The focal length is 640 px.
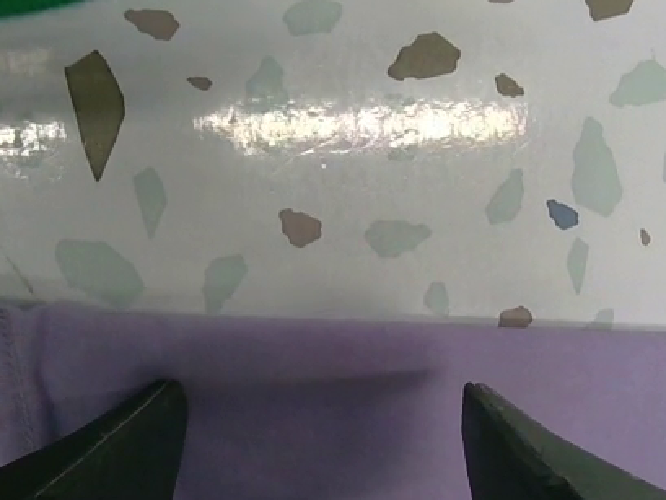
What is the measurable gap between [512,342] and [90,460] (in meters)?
0.12

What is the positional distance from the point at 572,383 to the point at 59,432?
0.14 meters

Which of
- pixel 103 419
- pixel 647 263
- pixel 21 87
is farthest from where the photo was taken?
pixel 647 263

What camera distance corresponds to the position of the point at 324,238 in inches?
6.23

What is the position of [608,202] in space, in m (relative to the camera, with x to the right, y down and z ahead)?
(0.077, -0.013, 0.176)

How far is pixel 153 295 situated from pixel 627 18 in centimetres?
14.4

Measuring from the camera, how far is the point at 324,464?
163mm

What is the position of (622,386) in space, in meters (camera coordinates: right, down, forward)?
(0.086, 0.041, 0.183)

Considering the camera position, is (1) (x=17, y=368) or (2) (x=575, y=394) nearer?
(1) (x=17, y=368)

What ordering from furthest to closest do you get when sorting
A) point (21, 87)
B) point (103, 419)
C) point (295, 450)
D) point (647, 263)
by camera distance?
1. point (647, 263)
2. point (295, 450)
3. point (21, 87)
4. point (103, 419)

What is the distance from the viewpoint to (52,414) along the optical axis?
14.6 cm

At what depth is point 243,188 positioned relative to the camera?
153 millimetres

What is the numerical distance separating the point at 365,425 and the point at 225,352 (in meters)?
0.04

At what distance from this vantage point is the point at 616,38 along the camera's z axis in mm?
171

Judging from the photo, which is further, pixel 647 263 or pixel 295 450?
pixel 647 263

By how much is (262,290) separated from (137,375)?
0.04 meters

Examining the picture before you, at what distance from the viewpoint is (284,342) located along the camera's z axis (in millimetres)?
156

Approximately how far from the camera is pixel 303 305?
159 millimetres

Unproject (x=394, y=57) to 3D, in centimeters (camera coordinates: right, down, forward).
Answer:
(1.5, -4.7, 15.8)

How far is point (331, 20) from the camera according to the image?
6.04 inches

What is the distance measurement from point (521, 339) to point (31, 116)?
0.13 metres

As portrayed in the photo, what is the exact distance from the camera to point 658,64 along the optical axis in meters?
0.18

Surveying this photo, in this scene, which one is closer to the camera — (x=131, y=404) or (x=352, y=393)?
(x=131, y=404)
